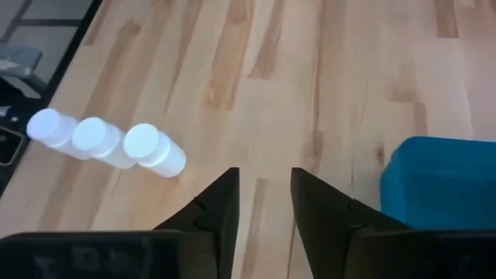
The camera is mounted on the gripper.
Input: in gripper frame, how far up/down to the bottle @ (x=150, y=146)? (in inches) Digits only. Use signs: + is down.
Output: 1.4
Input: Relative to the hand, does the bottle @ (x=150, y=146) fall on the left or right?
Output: left
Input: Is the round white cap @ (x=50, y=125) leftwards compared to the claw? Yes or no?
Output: yes
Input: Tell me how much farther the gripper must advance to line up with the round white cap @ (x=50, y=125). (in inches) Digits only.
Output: 6.1
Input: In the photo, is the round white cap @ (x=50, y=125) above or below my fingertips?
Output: above
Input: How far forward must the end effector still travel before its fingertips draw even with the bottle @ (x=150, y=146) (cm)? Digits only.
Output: 12.2
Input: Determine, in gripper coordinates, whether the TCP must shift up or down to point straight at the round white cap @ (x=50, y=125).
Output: down
